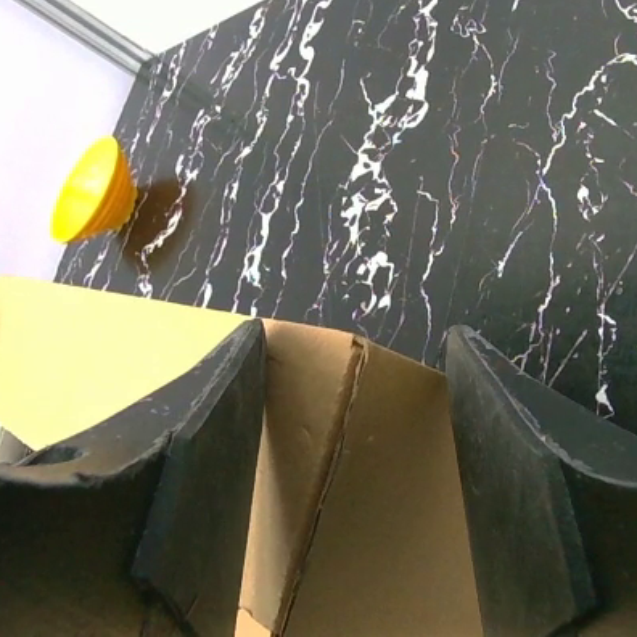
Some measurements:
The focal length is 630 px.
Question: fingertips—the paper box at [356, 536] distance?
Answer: That's about 43 mm.

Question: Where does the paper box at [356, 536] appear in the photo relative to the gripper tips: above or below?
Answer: The paper box at [356, 536] appears below the gripper tips in the photo.

